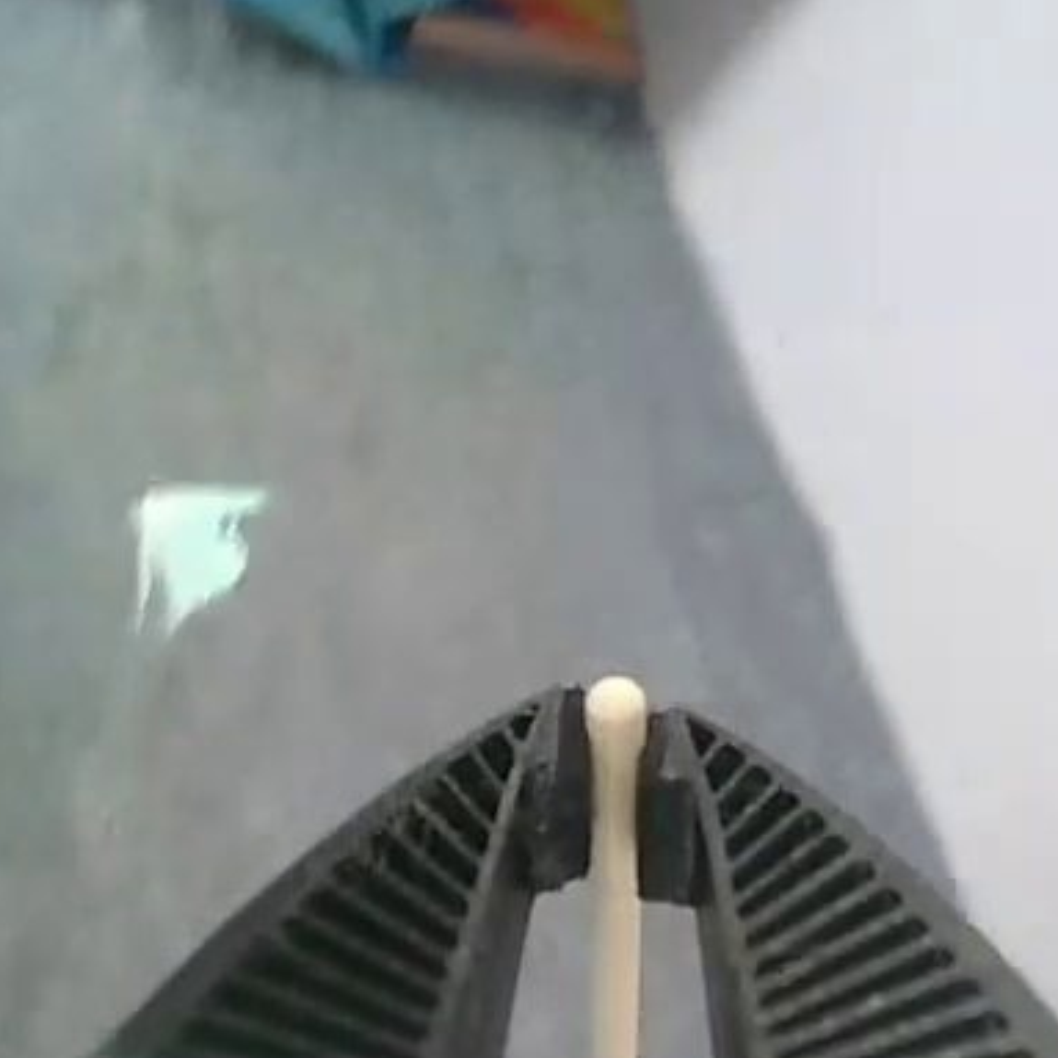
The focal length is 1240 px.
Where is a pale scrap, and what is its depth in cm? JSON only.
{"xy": [197, 551], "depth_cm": 37.0}
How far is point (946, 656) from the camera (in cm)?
50.2
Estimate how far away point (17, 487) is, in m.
0.35
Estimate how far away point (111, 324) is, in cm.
38.4
